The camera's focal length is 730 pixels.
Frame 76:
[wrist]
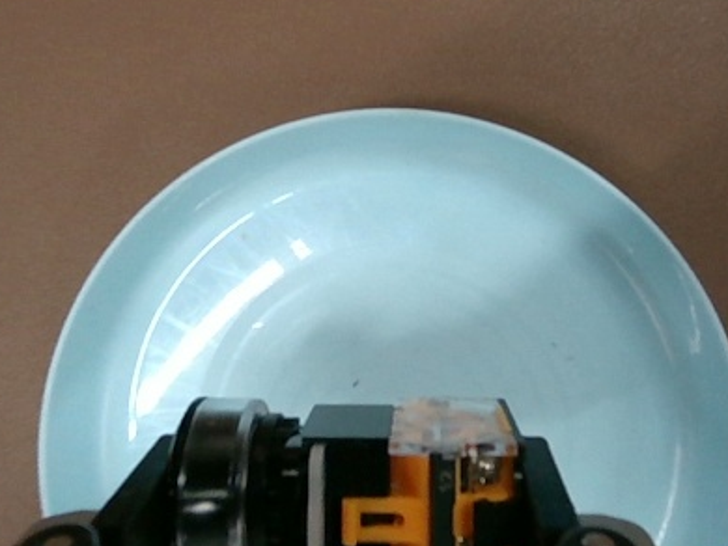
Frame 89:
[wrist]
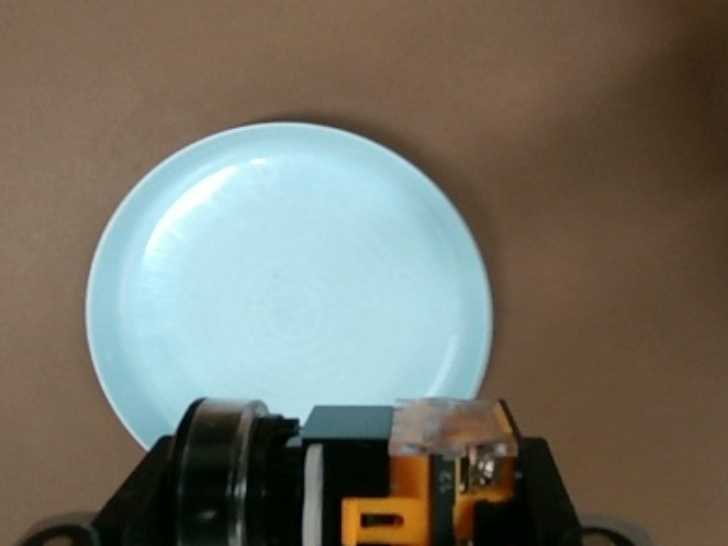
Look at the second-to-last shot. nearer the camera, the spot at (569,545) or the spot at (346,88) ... The spot at (569,545)
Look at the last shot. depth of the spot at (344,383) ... 0.36 m
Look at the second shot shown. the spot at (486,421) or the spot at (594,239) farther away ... The spot at (594,239)
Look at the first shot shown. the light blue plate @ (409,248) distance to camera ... 0.20 m
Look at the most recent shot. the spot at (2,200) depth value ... 0.34 m
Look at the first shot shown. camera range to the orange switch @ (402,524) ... 0.13 m
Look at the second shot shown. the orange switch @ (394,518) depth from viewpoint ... 0.13 m
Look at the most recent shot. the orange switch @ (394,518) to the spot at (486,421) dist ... 0.03 m
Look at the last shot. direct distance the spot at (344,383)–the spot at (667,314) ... 0.16 m
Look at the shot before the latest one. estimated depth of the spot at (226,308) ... 0.20 m
